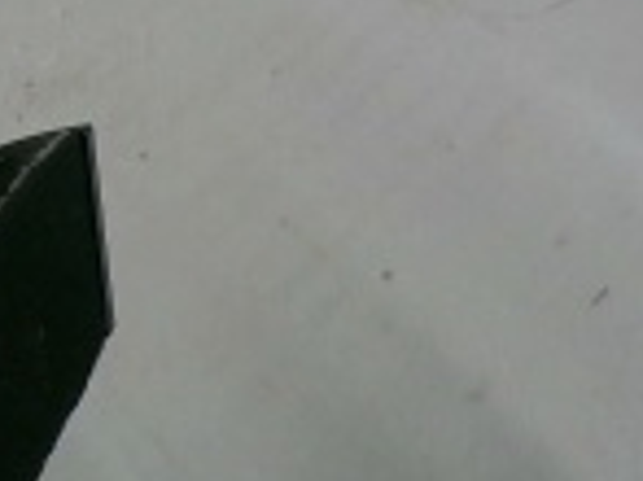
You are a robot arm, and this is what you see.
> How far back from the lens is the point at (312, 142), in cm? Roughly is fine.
Approximately 22 centimeters.
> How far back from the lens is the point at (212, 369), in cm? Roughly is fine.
Approximately 20 centimeters.
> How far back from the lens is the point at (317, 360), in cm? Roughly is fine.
Approximately 20 centimeters.
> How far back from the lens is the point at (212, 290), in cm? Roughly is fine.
Approximately 21 centimeters.
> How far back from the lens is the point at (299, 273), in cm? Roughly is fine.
Approximately 21 centimeters.
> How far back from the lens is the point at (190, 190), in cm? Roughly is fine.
Approximately 22 centimeters.
